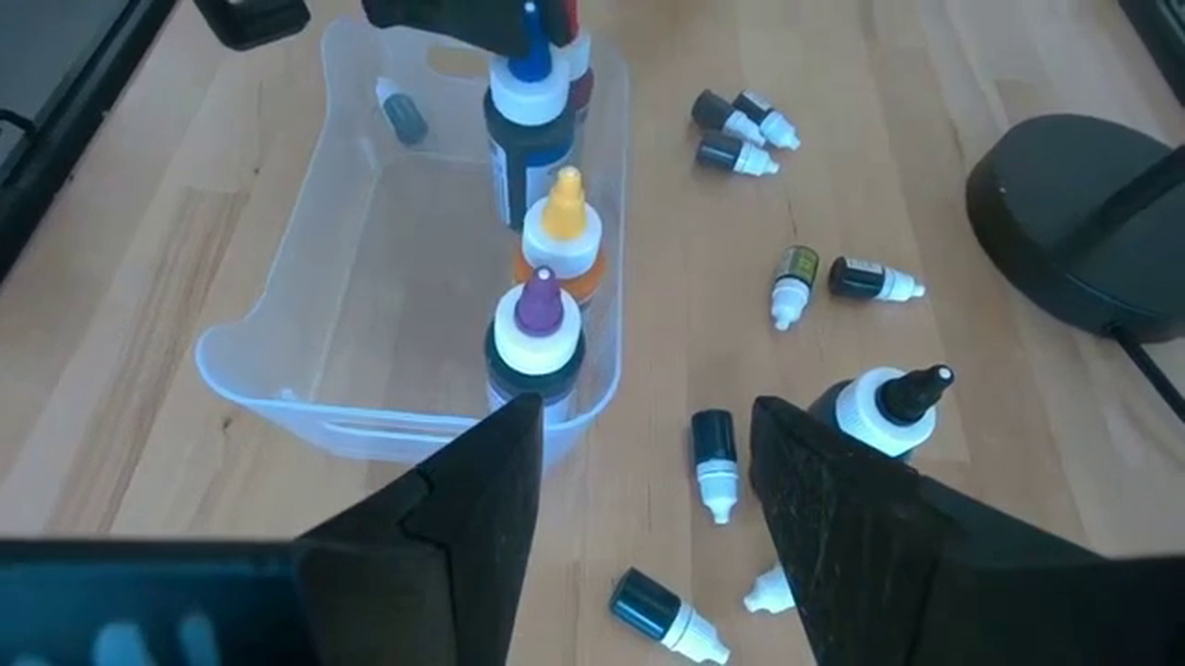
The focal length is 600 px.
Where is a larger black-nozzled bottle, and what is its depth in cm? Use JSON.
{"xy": [878, 406], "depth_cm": 19.1}
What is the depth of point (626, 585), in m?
0.233
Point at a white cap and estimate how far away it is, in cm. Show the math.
Position in the image: (717, 474)
Edges: (717, 459), (717, 524)
Apparent span = 524 − 459 = 65 px
Actual span ≈ 2.7 cm
Distance from the camera = focal length × actual span ÷ apparent span = 600 × 2.7 ÷ 65 = 24.9 cm
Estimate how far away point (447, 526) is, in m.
0.063
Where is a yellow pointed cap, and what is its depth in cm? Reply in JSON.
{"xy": [565, 200], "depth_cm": 19.2}
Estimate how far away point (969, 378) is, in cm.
31.1
